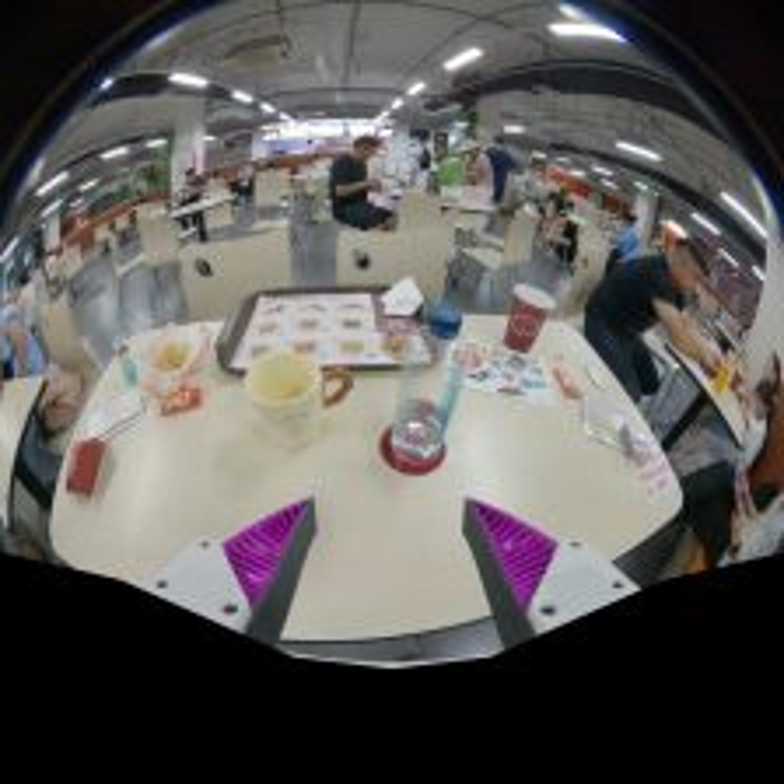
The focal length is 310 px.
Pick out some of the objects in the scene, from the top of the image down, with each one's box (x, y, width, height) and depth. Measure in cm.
1. beige chair: [399, 192, 45, 39], 158.8 cm
2. beige chair: [203, 203, 31, 35], 258.4 cm
3. beige chair: [462, 210, 74, 66], 176.3 cm
4. beige chair: [556, 224, 53, 105], 126.6 cm
5. beige chair: [336, 228, 112, 76], 81.7 cm
6. beige chair: [182, 231, 112, 91], 74.8 cm
7. white napkin: [382, 276, 42, 39], 65.0 cm
8. red paper cup: [504, 284, 52, 70], 52.7 cm
9. brown serving tray: [214, 287, 216, 91], 54.4 cm
10. colorful sticker sheet: [231, 294, 168, 77], 58.3 cm
11. clear water bottle: [392, 304, 77, 162], 28.0 cm
12. food basket: [140, 326, 74, 73], 44.4 cm
13. colorful sticker sheet: [466, 343, 87, 67], 55.3 cm
14. cream mug: [245, 354, 109, 94], 40.8 cm
15. red sauce packet: [161, 385, 42, 31], 42.2 cm
16. red round coaster: [382, 427, 66, 49], 39.6 cm

